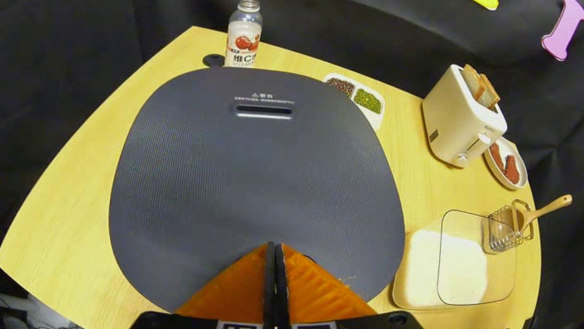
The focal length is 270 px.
Prompt: What's the z-distance of pixel (x=222, y=112) from the camera? Measure in centimetres. Answer in a sentence.
Response: It's about 19.7 cm away.

Prompt: Can you see whether pixel (x=364, y=133) or pixel (x=280, y=267) is farther from the camera? Answer in a sentence.
Response: The farther one is pixel (x=364, y=133).

Prompt: How far is pixel (x=191, y=67) to pixel (x=227, y=245)? Measure in centimetres. Tell me briefly.
Response: About 45.7 cm, straight-line.

Prompt: Please tell me the depth of pixel (x=191, y=67) as seen from the camera. Measure in centimetres. Tell me briefly.
Response: Maybe 47.4 cm.

Prompt: What depth does the camera see pixel (x=331, y=112) at? Measure in centimetres. Tell me briefly.
Response: Roughly 21.9 cm.

Prompt: distance camera pixel (x=227, y=245)
Measure in centimetres. Tell me briefly.
Response: Roughly 15.0 cm.

Prompt: Depth reading at pixel (x=148, y=249)? Measure in centimetres. Answer in a sentence.
Response: It's about 13.7 cm away.

